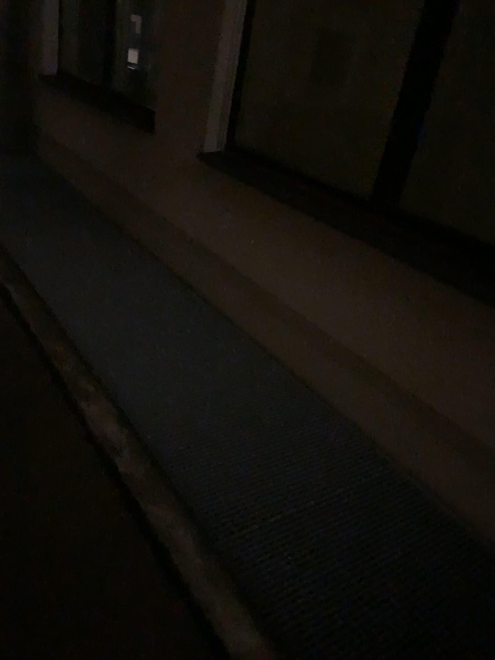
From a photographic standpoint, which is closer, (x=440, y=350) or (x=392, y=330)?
(x=440, y=350)

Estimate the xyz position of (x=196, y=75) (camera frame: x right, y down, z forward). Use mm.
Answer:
(-303, -1484, 3273)

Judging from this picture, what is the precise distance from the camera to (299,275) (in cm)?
270

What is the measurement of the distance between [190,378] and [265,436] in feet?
1.59

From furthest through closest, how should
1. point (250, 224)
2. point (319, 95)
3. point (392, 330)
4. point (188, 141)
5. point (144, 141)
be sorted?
point (144, 141)
point (188, 141)
point (319, 95)
point (250, 224)
point (392, 330)

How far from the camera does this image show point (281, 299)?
2834 mm

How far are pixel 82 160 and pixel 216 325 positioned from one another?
2.62 meters

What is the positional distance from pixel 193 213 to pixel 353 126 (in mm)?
1097

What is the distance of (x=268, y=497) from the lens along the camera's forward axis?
1.96 m

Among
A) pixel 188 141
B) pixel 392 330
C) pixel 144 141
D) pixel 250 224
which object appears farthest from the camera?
pixel 144 141

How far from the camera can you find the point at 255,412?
241 centimetres

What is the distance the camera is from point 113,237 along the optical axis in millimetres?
4074

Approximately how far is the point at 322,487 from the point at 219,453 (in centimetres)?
41

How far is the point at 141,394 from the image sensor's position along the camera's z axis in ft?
7.82

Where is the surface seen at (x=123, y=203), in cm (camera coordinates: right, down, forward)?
(-97, -94, 433)

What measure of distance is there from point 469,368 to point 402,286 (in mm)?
419

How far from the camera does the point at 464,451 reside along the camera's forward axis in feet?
6.70

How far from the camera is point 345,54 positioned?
9.80ft

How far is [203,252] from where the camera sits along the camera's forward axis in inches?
135

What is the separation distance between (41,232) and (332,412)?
101 inches

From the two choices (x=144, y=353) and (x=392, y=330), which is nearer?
(x=392, y=330)

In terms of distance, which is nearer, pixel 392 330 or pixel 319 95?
pixel 392 330

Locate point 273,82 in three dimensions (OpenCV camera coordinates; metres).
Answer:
(0.16, -1.46, 3.32)
